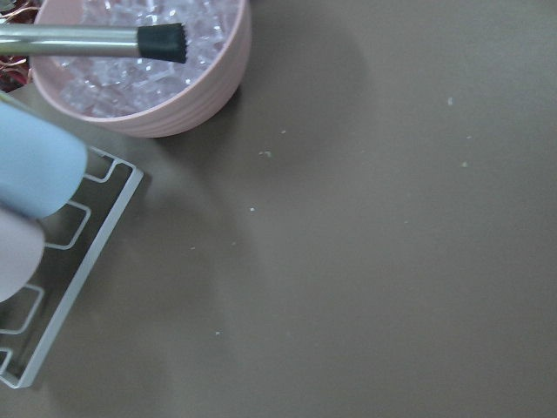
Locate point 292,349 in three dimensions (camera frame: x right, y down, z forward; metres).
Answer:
(0.011, 0.110, 0.322)

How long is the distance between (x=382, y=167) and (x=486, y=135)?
87mm

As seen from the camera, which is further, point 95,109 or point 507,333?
point 95,109

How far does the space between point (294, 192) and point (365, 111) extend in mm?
98

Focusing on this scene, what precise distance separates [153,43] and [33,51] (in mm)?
104

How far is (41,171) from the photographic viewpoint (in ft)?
0.961

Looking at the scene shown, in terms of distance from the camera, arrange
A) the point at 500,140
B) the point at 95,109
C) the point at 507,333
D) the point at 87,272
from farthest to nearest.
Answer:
the point at 87,272, the point at 95,109, the point at 500,140, the point at 507,333

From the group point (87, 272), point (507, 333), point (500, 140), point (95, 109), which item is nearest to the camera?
point (507, 333)

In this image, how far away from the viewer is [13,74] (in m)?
0.471

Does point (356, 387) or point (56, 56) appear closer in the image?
point (356, 387)

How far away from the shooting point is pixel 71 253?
398mm

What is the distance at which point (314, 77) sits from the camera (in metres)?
0.391

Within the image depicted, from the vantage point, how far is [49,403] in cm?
36.0

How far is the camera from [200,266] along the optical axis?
1.190ft

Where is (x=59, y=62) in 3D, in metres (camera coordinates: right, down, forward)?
(-0.198, -0.135, 0.365)

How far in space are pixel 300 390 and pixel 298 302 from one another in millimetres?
66

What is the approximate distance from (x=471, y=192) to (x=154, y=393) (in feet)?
1.012

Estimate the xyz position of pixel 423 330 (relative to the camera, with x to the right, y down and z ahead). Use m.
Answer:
(0.108, 0.089, 0.303)

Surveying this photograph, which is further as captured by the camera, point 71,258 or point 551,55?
point 71,258

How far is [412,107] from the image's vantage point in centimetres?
35.7

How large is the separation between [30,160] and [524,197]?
1.207ft

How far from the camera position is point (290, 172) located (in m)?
0.368

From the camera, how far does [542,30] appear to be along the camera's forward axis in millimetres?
348
